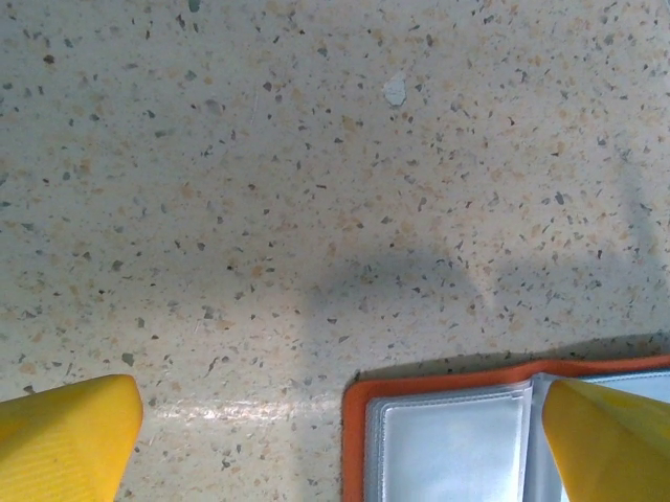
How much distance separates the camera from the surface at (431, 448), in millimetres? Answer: 139 millimetres.
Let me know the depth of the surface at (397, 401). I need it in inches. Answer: 5.3 inches.
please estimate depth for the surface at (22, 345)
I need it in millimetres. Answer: 116 millimetres.
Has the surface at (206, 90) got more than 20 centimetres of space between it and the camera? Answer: No.
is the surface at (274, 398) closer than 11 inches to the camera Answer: Yes.
